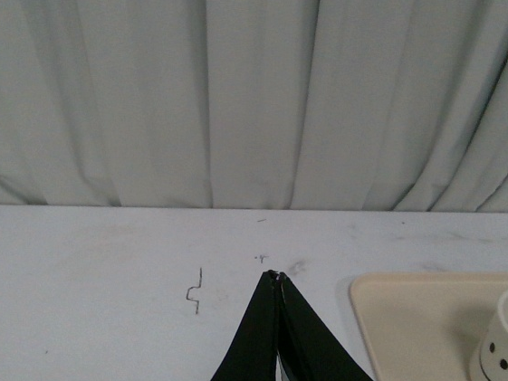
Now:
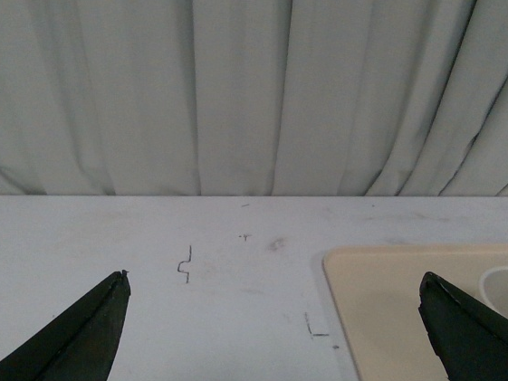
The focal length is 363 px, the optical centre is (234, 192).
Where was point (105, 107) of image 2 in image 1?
[108, 113]
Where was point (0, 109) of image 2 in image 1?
out of view
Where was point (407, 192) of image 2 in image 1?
[441, 207]
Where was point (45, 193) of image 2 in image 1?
[46, 203]
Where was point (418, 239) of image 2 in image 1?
[457, 264]
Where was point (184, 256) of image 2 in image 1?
[193, 281]
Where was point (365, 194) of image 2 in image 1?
[393, 208]
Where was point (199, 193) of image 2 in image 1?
[211, 205]
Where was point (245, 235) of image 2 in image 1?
[262, 256]
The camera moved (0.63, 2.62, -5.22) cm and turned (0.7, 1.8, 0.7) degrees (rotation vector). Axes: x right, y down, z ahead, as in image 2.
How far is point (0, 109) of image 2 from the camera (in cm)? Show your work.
Match in image 1: out of view, so can't triangulate
Depth ≈ 50.9 cm
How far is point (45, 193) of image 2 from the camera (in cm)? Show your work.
Match in image 1: (46, 203)
Lens distortion: small
Without the rotation = (46, 203) rotated by (-0.7, -1.8, -0.7) degrees = (31, 210)
Shift in y = 210 - 193 = 17 px
Pixels from centre = 210 - 192 = 18 px
Depth = (focal length * move down - pixels from centre * move ahead) / shift = (363 * 2.62 - 18 * (-5.22)) / 17 = (951.06 - (-93.96)) / 17 = 1045.02 / 17 = 61.5 cm
